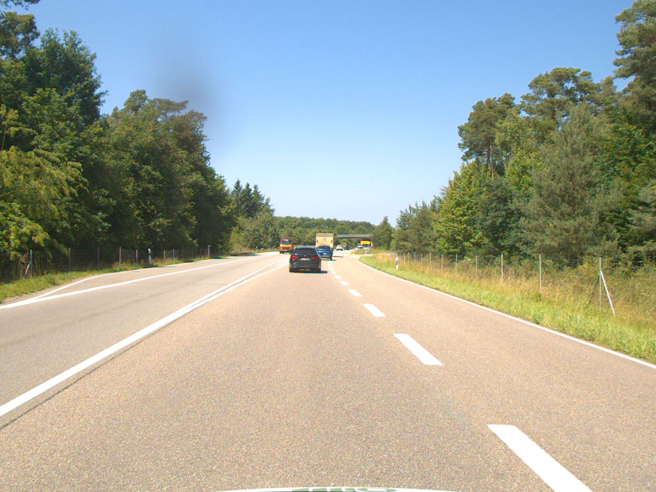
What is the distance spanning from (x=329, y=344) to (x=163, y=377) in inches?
133

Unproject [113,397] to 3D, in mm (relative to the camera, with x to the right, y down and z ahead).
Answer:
(-2116, 1426, 6493)

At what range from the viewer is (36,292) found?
18.8 metres

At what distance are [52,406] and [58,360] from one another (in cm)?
251

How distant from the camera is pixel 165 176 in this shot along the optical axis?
6654 centimetres

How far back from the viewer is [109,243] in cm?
4934

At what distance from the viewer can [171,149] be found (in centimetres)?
6765

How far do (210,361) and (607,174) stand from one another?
130 feet

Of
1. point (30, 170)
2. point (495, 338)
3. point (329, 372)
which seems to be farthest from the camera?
point (30, 170)

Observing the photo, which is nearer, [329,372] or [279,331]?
[329,372]

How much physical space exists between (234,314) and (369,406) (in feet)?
27.2

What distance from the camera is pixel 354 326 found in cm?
1266

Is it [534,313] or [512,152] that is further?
[512,152]

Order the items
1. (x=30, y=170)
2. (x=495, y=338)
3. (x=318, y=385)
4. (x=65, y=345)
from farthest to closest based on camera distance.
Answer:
(x=30, y=170)
(x=495, y=338)
(x=65, y=345)
(x=318, y=385)

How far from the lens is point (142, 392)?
22.2ft

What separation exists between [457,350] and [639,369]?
242 cm

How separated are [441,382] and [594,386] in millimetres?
1780

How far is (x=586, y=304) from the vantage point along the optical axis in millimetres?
17884

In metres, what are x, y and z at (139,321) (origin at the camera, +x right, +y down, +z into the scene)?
(-3.64, 1.39, 12.68)

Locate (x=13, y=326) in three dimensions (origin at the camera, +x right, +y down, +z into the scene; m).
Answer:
(-5.50, 1.35, 11.45)

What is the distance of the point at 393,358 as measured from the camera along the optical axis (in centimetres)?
900

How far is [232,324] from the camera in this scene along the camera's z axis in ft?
41.6

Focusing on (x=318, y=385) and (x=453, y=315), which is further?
(x=453, y=315)
